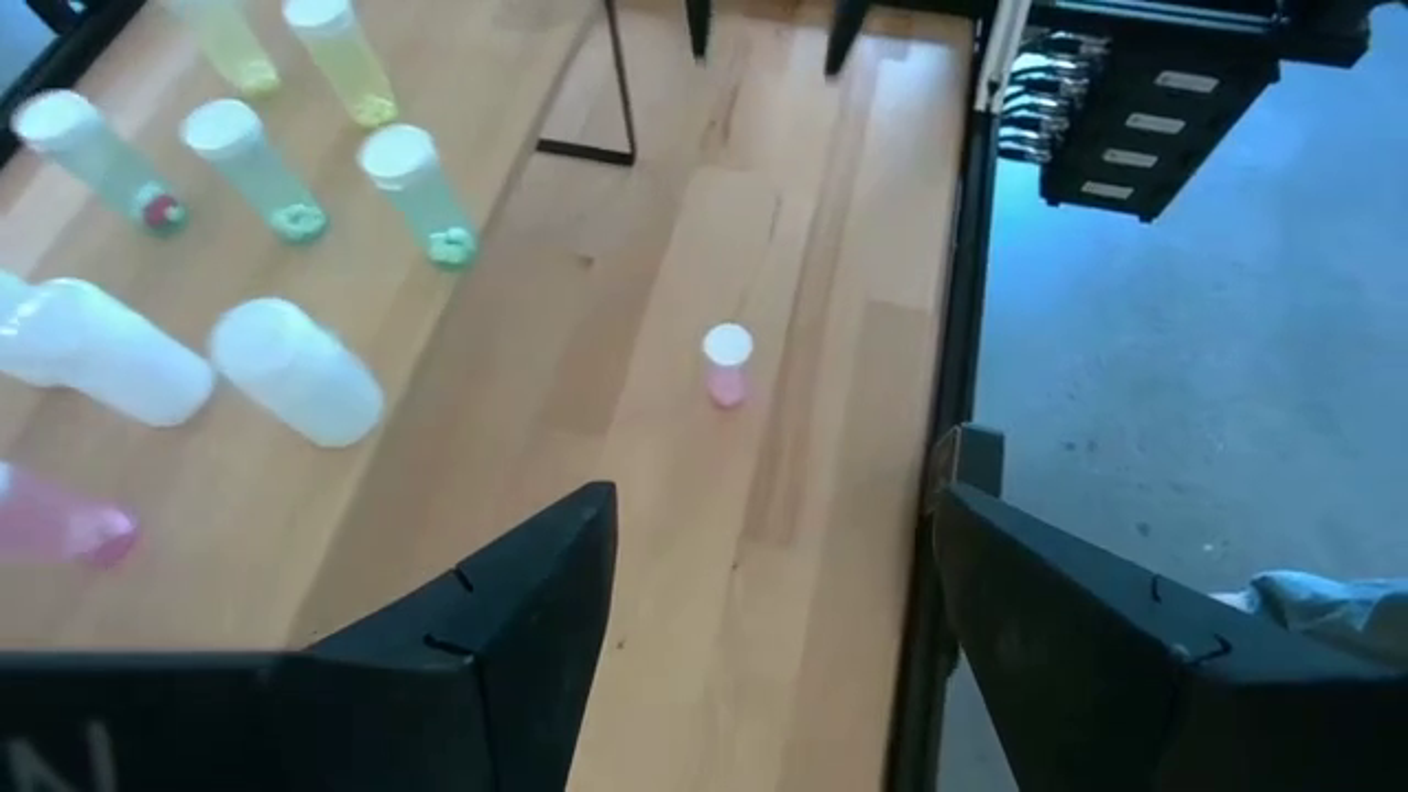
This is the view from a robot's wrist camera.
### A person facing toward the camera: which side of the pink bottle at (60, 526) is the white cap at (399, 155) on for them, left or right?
left

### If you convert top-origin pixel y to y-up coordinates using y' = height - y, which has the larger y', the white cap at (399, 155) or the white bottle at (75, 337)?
the white cap

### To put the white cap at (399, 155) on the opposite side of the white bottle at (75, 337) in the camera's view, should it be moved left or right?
left

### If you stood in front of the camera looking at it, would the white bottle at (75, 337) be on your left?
no

